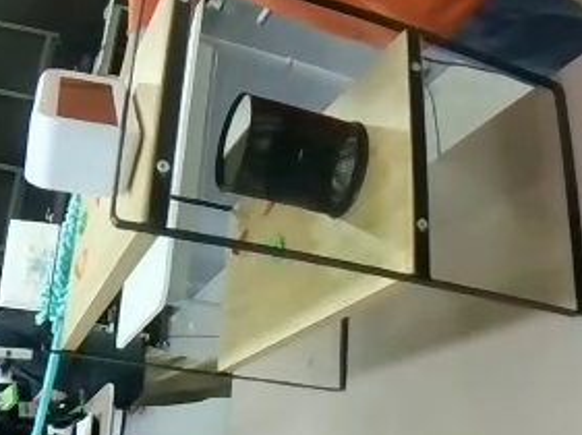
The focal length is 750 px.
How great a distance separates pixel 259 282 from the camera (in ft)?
2.465

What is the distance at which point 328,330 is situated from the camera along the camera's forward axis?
3.109ft

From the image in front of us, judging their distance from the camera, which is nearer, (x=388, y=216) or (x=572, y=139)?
(x=388, y=216)

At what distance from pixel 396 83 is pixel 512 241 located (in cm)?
18.8

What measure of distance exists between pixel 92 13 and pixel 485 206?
625.3 cm

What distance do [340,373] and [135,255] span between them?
468 millimetres

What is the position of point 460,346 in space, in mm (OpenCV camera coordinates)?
(160, 119, 678)

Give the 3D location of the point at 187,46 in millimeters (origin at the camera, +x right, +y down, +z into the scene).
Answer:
(-66, -111, 471)

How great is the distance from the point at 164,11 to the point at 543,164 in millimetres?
346

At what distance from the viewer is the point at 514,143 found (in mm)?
668

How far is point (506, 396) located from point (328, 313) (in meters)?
0.171

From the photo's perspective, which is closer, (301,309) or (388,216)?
(388,216)

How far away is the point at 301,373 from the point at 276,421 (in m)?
0.099

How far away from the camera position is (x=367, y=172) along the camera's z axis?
57.3 centimetres

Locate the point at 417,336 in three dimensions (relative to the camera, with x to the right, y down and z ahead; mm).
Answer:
(131, 121, 753)

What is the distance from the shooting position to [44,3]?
615.9cm

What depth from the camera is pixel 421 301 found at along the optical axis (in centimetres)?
76.2

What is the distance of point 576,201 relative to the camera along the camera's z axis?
1.895 feet

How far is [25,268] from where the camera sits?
489.1 cm

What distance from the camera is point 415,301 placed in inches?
30.44
